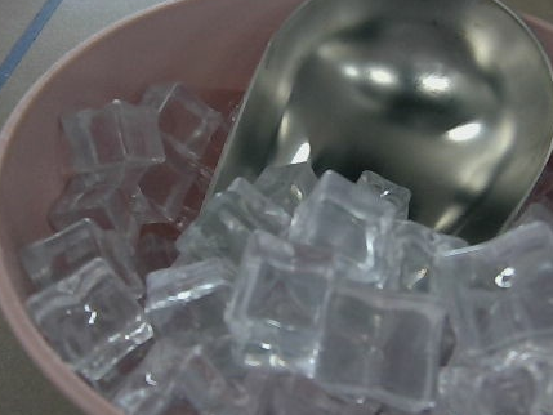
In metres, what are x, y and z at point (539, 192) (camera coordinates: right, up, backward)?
(0.092, 0.005, -0.206)

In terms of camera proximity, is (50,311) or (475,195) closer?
(50,311)

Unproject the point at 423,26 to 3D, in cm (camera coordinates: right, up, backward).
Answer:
(5.3, 6.6, -21.2)

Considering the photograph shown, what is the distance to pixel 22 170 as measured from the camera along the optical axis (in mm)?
183

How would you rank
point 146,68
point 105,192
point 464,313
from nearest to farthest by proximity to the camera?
point 464,313, point 105,192, point 146,68

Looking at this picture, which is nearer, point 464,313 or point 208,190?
point 464,313

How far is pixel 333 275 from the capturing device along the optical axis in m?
0.159

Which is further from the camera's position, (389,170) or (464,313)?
(389,170)

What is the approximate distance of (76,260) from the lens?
0.174 metres

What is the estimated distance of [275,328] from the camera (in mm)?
149

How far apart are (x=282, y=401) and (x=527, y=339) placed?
0.059m

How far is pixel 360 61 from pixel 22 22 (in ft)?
0.912

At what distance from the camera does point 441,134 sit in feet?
0.683

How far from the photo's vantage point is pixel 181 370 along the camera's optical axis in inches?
5.70

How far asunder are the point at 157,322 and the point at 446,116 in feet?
0.399

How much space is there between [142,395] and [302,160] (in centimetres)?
9.8

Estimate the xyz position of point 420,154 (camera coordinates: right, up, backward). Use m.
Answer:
(0.051, 0.019, -0.208)

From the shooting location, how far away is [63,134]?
0.662 ft

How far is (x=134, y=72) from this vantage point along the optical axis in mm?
224

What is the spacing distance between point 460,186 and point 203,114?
9.9 centimetres

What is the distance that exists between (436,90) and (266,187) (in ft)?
0.231

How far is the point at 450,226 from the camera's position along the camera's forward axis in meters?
0.202

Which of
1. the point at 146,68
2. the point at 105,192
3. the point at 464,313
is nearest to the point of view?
the point at 464,313
